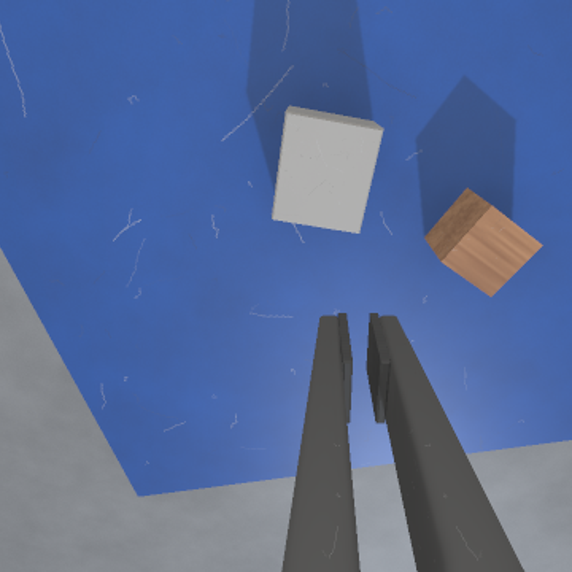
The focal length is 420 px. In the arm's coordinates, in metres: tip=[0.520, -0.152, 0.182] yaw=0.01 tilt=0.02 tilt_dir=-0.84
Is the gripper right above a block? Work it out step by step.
Block: at (324, 169)
Where the gripper would land: (335, 216)
Gap right in the image ≈ -0.007 m
Gap up in the image ≈ 0.028 m
Image right, in the arm's axes = (cos(yaw), sin(yaw)) = (cos(0.01), sin(0.01)) = (1.000, 0.010)
Image up, in the arm's axes = (-sin(yaw), cos(yaw)) = (-0.010, 1.000)
Move = gap right × image right + gap up × image up = -0.007 × (1.000, 0.010) + 0.028 × (-0.010, 1.000) = (-0.007, 0.028) m
Goal = tip + move = (0.520, -0.152) + (-0.007, 0.028) = (0.513, -0.124) m
Length of the move = √((-0.007)² + 0.028²) = 0.029 m
Lined up (within 0.02 m)? 0.029 ≥ 0.02, so no
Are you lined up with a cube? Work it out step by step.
Cube: at (480, 243)
Where the gripper would land: (335, 216)
Gap right in the image ≈ 0.059 m
Gap up in the image ≈ -0.003 m
Image right, in the arm's axes = (cos(yaw), sin(yaw)) = (cos(0.01), sin(0.01)) = (1.000, 0.010)
Image up, in the arm's axes = (-sin(yaw), cos(yaw)) = (-0.010, 1.000)
Move = gap right × image right + gap up × image up = 0.059 × (1.000, 0.010) + (-0.003) × (-0.010, 1.000) = (0.059, -0.002) m
Goal = tip + move = (0.520, -0.152) + (0.059, -0.002) = (0.579, -0.154) m
Length of the move = √(0.059² + (-0.002)²) = 0.059 m
Lined up (within 0.02 m)? 0.059 ≥ 0.02, so no
